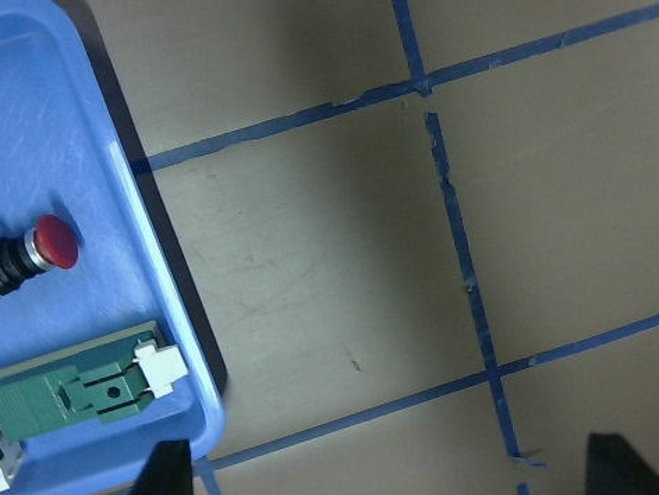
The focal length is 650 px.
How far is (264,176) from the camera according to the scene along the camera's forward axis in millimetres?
446

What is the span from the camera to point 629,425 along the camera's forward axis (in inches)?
21.64

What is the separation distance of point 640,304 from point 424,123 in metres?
0.233

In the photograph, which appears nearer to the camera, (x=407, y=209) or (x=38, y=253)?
(x=38, y=253)

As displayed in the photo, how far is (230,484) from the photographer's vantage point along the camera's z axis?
1.712ft

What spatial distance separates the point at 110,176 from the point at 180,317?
104mm

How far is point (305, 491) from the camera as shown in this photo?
0.532 m

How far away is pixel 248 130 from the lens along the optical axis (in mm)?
435

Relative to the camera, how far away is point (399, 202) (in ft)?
1.521

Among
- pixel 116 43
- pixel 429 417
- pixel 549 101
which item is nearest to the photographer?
pixel 116 43

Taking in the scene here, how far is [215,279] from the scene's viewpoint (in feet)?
1.528

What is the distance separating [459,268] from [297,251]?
12.2cm

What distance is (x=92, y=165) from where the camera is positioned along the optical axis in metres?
0.430

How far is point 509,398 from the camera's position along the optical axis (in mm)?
527

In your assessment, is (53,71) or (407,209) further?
(407,209)

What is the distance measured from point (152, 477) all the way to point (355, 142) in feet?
1.121

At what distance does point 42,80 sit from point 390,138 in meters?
0.231

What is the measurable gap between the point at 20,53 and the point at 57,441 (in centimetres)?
28.1

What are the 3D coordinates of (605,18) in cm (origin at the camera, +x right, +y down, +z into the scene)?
(19.0, -15.8, 43.8)

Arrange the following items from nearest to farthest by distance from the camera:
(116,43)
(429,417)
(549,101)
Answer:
(116,43) → (549,101) → (429,417)

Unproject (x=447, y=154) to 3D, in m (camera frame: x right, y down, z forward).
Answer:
(0.084, -0.066, 0.456)

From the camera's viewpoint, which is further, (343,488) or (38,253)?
(343,488)

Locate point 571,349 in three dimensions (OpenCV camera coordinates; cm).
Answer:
(19.4, 8.1, 52.0)
